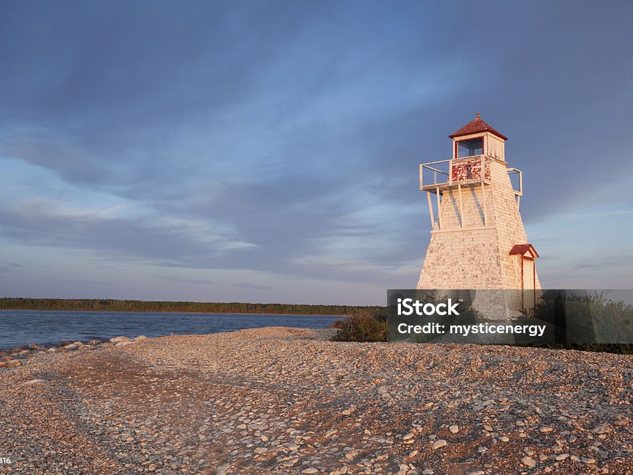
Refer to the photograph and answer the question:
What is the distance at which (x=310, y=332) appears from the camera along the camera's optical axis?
25.6m

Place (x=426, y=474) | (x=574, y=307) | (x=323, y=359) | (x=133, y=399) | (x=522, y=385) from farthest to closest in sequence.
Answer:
(x=574, y=307), (x=323, y=359), (x=133, y=399), (x=522, y=385), (x=426, y=474)

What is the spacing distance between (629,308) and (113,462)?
14.4 meters

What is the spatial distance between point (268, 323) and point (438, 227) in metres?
32.2

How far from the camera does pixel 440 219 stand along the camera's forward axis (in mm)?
26237

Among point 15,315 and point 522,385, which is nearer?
point 522,385

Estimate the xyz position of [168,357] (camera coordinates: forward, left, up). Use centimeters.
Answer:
(1637, 462, -373)

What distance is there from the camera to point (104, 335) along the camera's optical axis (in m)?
33.8

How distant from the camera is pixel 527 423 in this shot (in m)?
6.88

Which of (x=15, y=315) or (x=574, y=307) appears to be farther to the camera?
(x=15, y=315)

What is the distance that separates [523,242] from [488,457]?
2217 cm

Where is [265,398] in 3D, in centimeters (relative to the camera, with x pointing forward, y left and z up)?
(959, 94, -295)

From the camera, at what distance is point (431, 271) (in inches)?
1013

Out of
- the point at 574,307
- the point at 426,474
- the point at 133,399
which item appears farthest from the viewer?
the point at 574,307

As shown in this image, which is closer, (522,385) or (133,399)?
(522,385)

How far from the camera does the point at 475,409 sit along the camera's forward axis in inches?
305

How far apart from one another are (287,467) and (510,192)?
2328 centimetres

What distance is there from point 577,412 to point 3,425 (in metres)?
9.39

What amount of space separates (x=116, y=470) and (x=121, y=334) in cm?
2969

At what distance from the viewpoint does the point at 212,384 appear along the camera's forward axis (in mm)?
11231

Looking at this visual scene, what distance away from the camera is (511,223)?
25746 mm

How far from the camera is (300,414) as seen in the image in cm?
842

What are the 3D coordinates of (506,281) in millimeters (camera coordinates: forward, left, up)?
(23763, -8638, -1989)
